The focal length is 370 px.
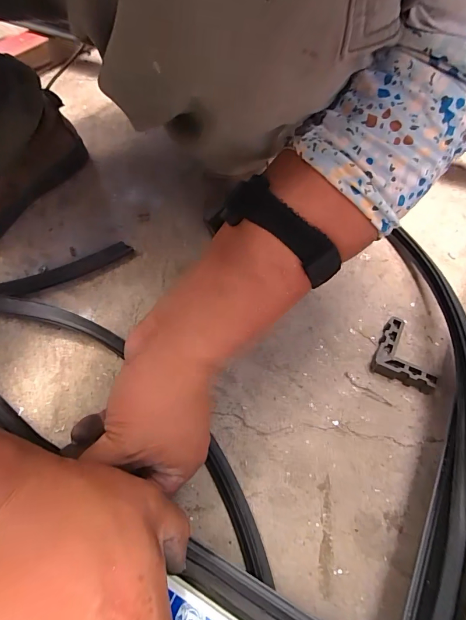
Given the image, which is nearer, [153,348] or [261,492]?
[153,348]

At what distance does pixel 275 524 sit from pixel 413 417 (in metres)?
0.154

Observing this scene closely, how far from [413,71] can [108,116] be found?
53.8 cm

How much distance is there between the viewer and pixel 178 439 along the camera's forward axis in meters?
0.214

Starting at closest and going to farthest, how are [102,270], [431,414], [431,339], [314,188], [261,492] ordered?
1. [314,188]
2. [261,492]
3. [431,414]
4. [431,339]
5. [102,270]

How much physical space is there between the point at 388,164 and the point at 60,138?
0.438 meters

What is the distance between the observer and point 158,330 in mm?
221

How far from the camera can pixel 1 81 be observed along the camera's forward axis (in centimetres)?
37.9

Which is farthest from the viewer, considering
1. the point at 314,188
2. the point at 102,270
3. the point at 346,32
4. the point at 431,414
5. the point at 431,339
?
the point at 102,270

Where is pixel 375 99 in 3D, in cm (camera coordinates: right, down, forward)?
(7.6, -11.2, 19.6)

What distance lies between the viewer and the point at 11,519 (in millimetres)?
159

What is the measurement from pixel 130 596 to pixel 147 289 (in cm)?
29.8

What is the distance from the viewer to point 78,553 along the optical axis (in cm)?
16.2

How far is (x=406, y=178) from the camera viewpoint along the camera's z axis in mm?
197

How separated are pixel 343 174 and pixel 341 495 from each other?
0.247m

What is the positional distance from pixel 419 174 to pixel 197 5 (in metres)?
0.137

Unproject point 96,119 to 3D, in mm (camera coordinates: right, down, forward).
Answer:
(-220, -307, 594)

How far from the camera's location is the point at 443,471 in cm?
26.4

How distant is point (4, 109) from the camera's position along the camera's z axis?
1.242 feet

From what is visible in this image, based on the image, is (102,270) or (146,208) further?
(146,208)

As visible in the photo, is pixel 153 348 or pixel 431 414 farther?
pixel 431 414

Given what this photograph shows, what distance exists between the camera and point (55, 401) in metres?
0.347

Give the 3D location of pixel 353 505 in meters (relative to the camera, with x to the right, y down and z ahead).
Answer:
(0.096, 0.156, 0.295)
